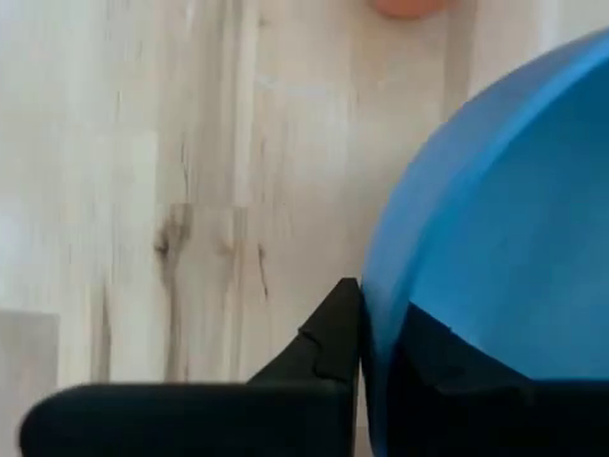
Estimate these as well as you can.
- Report the depth value at the spot at [23, 278]. Use cm. Tell me briefly.
- The spot at [23, 278] sits 20.1cm from the camera.
- What's the camera's distance to the spot at [43, 319] (cm)? Tell me briefly.
- The spot at [43, 319] is at a depth of 20.1cm.
- Looking at this photo, what's the depth of the spot at [286, 74] (cm)? Tell me briefly.
- In this image, the depth of the spot at [286, 74] is roughly 19.1cm.
- Depth to the spot at [156, 265], please. Use cm. Tell me briefly.
- The distance from the camera to the spot at [156, 265] is 19.8cm.
- What's the distance between the spot at [90, 116] and the spot at [122, 183] (cm)? Tell me briefly.
- The spot at [90, 116] and the spot at [122, 183] sit about 3.4cm from each other.
- is the spot at [90, 116] closer than 9.8cm to the camera
Yes or no?
- no
